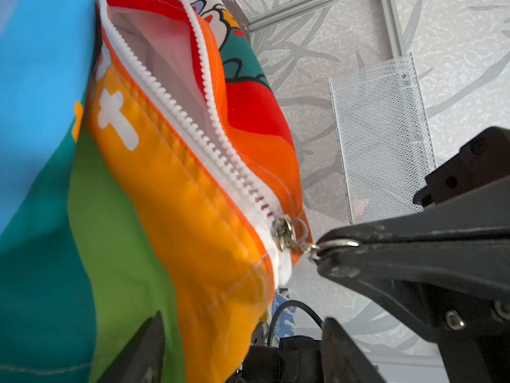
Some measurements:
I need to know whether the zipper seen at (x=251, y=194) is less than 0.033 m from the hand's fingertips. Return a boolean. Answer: False
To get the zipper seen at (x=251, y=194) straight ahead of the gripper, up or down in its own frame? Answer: Up
